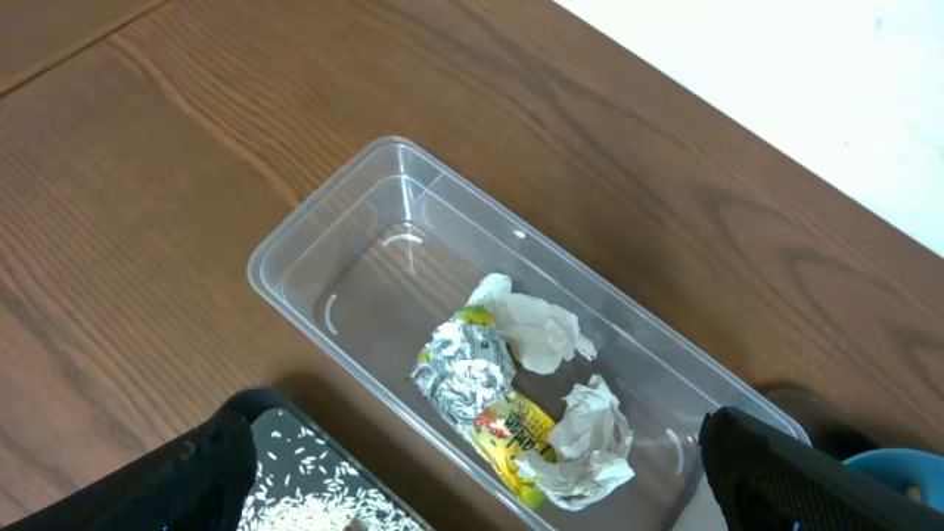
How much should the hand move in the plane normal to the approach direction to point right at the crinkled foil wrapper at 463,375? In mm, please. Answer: Left by 7 millimeters, down by 131 millimeters.
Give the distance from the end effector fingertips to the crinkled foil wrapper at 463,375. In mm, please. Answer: 224 millimeters.
